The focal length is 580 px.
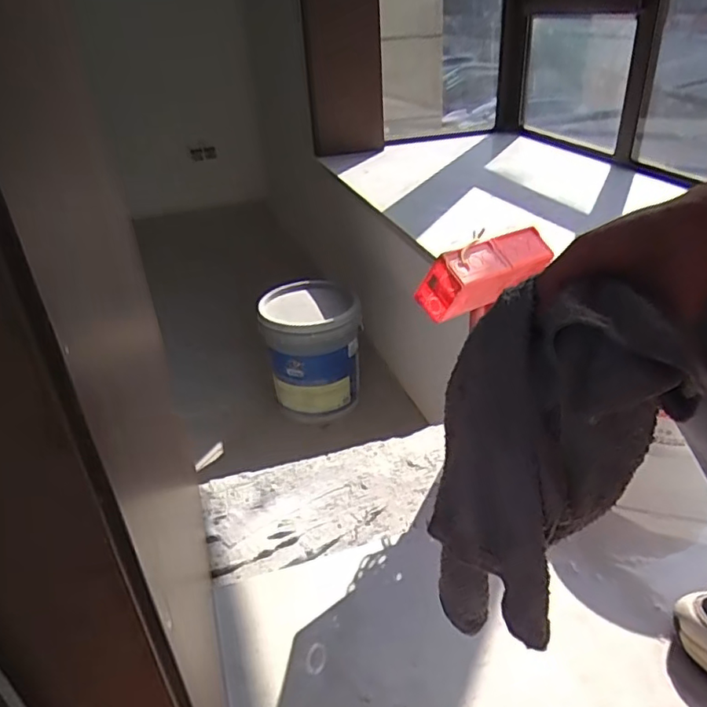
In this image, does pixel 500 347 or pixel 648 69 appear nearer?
pixel 500 347

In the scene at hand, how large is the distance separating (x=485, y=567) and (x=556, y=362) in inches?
5.95

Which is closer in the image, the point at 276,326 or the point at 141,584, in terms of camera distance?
the point at 141,584

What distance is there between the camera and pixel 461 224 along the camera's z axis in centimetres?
162.1

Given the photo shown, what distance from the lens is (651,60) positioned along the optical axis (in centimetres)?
185.4

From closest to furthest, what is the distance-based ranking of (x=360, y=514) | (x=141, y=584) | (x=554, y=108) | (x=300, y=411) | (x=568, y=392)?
(x=141, y=584) < (x=568, y=392) < (x=360, y=514) < (x=300, y=411) < (x=554, y=108)

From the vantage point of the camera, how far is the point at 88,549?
0.246m

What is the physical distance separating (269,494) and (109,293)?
4.294ft

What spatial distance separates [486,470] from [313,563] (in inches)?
15.28

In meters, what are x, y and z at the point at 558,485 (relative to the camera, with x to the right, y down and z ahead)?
(0.122, 0.079, 0.346)

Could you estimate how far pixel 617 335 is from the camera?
30.5 cm

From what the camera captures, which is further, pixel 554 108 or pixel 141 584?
pixel 554 108

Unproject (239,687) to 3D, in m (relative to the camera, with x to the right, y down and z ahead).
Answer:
(-0.107, 0.316, 0.554)

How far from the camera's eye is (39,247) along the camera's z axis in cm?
156.5

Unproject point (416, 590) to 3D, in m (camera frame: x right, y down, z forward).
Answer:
(0.069, 0.258, 0.635)

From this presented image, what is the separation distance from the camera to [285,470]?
82.5 centimetres

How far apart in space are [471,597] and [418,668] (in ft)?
0.697

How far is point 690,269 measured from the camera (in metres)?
0.332

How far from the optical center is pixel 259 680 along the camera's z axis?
561 millimetres

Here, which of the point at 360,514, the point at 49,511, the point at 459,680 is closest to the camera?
the point at 49,511

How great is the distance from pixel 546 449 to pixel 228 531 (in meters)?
0.513

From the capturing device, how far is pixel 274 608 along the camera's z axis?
630 mm

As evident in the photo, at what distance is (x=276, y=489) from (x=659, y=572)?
0.475 metres
